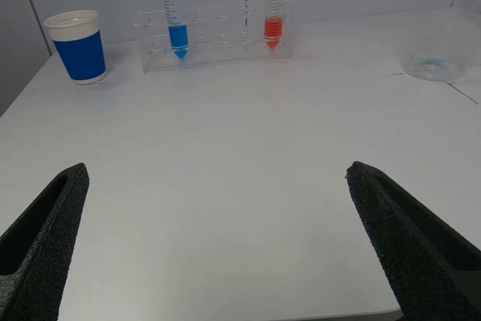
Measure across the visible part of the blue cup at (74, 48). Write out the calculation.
Actual span ~ 6.7 cm
Endpoints: (57, 51), (102, 44)
Span in pixels = sqrt((102 - 57)**2 + (51 - 44)**2) = 46 px
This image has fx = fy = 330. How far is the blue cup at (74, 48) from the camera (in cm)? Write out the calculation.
Distance from the camera = focal length * actual span / span in pixels = 330 * 6.7 / 46 = 48.1 cm
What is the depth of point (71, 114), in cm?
45.7
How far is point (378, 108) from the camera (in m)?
0.385
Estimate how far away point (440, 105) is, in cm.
37.6
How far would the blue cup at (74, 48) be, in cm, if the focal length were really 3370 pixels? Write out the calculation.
Distance from the camera = focal length * actual span / span in pixels = 3370 * 6.7 / 46 = 490.8 cm
